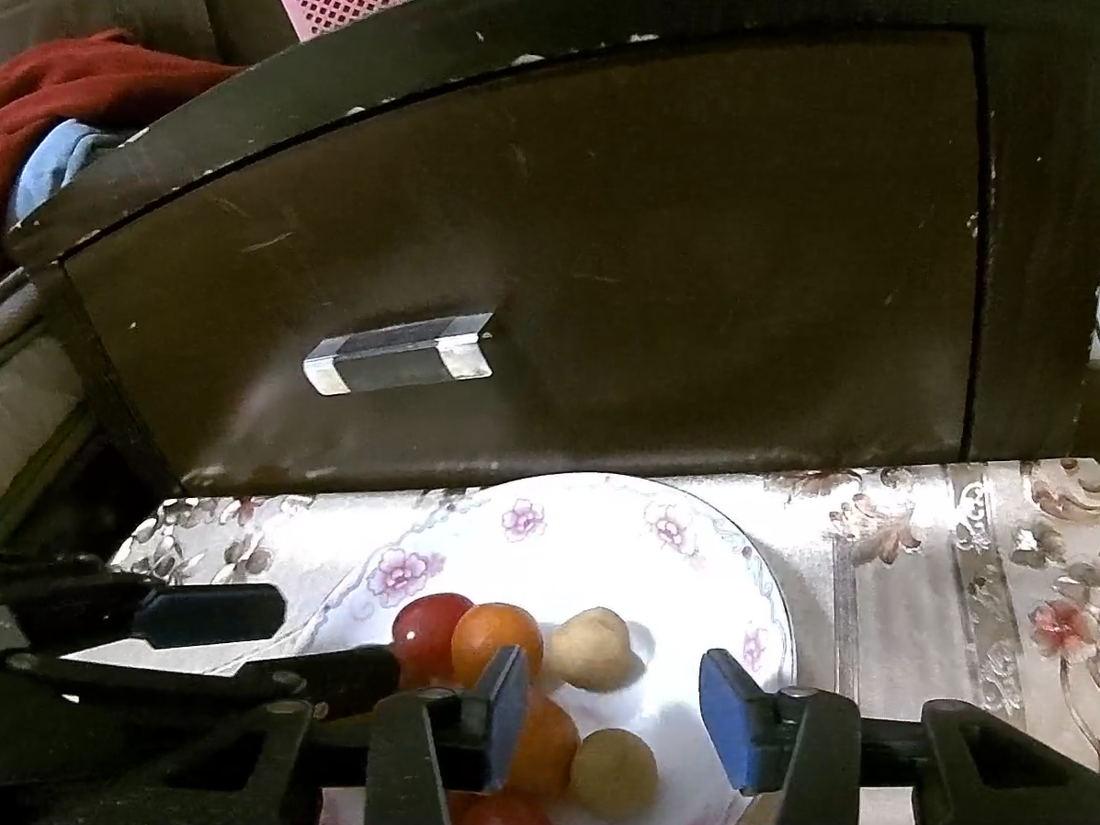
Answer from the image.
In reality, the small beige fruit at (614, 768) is 2.4 cm wide.
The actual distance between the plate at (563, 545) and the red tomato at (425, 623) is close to 6.2 cm.
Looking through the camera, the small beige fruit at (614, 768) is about 17.8 cm away.
